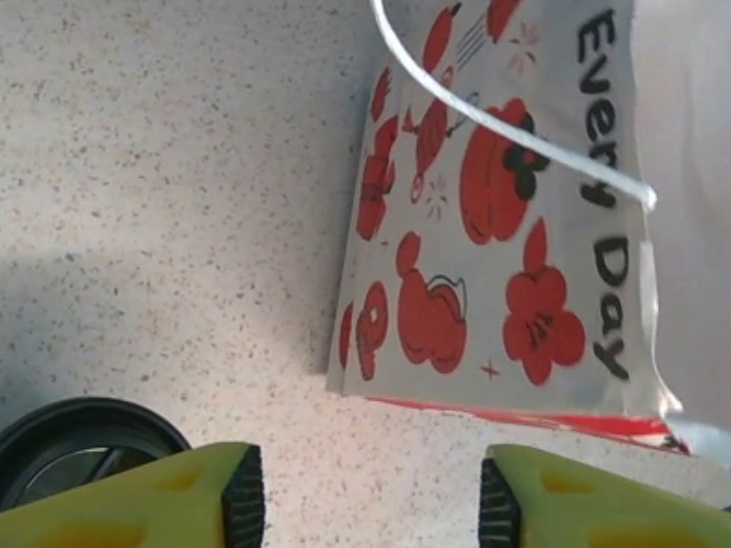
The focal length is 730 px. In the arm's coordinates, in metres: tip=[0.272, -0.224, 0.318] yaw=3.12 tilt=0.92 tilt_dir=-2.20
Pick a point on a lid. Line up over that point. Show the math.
Lid: at (71, 443)
Where the gripper would land: (29, 424)
Error right in the image: about 0.012 m
Error up in the image: about -0.006 m
Image right, in the arm's axes = (cos(yaw), sin(yaw)) = (cos(3.12), sin(3.12)) = (-1.000, 0.022)
Image up, in the arm's axes = (-sin(yaw), cos(yaw)) = (-0.022, -1.000)
Move = error right * image right + error up * image up = 0.012 * (-1.000, 0.022) + (-0.006) * (-0.022, -1.000) = (-0.012, 0.006) m
Goal = tip + move = (0.272, -0.224) + (-0.012, 0.006) = (0.260, -0.218) m
Length of the move = sqrt((-0.012)^2 + 0.006^2) = 0.013 m
Lined up to begin with (within 0.02 m)? 0.013 < 0.02, so yes
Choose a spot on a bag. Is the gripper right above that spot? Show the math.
Bag: at (728, 58)
Where the gripper would land: (29, 424)
Error right in the image: about 0.242 m
Error up in the image: about 0.154 m
Image right, in the arm's axes = (cos(yaw), sin(yaw)) = (cos(3.12), sin(3.12)) = (-1.000, 0.022)
Image up, in the arm's axes = (-sin(yaw), cos(yaw)) = (-0.022, -1.000)
Move = error right * image right + error up * image up = 0.242 * (-1.000, 0.022) + 0.154 * (-0.022, -1.000) = (-0.245, -0.149) m
Goal = tip + move = (0.272, -0.224) + (-0.245, -0.149) = (0.027, -0.373) m
Length of the move = sqrt((-0.245)^2 + (-0.149)^2) = 0.287 m
Lined up (within 0.02 m)? 0.287 >= 0.02, so no
